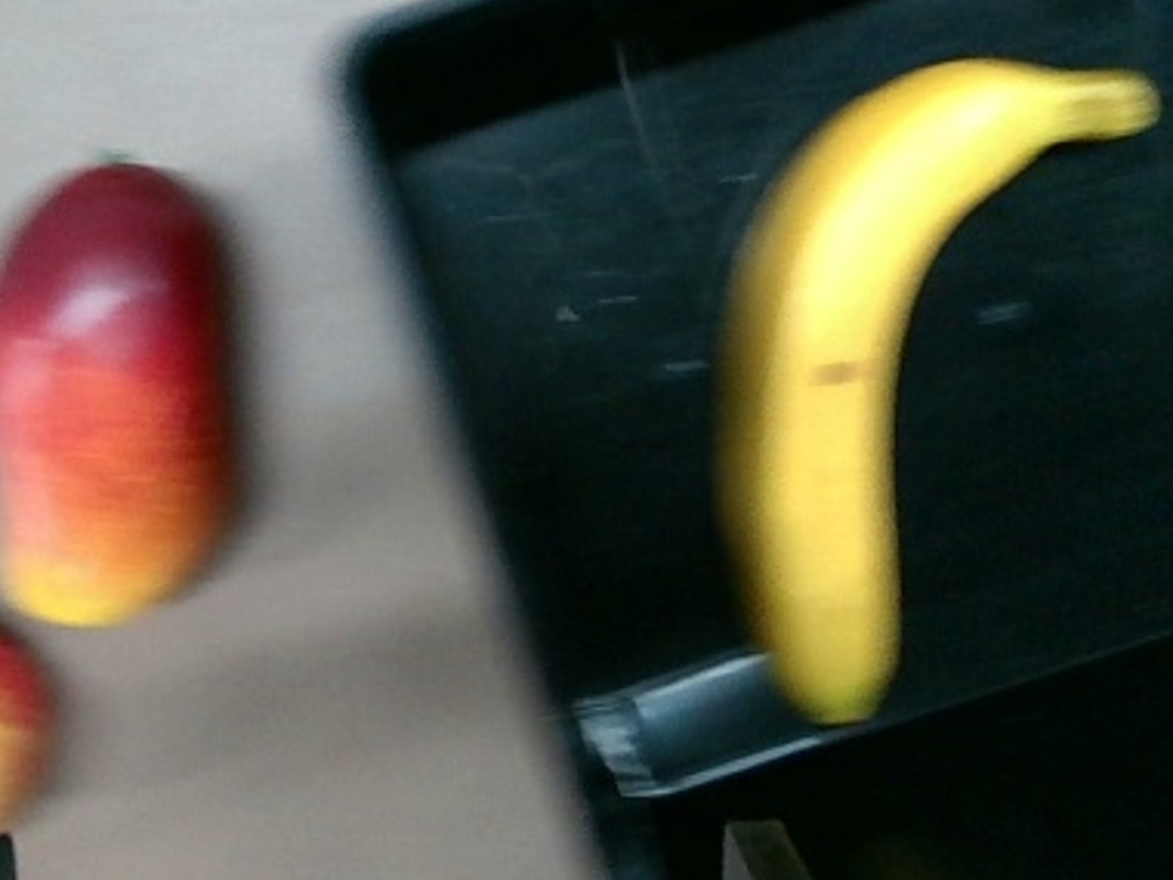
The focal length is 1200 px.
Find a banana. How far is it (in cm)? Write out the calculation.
Position in the image: (847, 236)
Endpoints: (748, 606), (1005, 62)
Size in the image = √((1005 − 748)² + (606 − 62)²) = 602 px
Actual size ≈ 15.8 cm
Distance = focal length × actual size ÷ size in the image = 1200 × 15.8 ÷ 602 = 31.5 cm
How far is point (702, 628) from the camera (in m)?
0.357
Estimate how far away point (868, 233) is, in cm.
30.0
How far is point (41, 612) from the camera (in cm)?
31.2
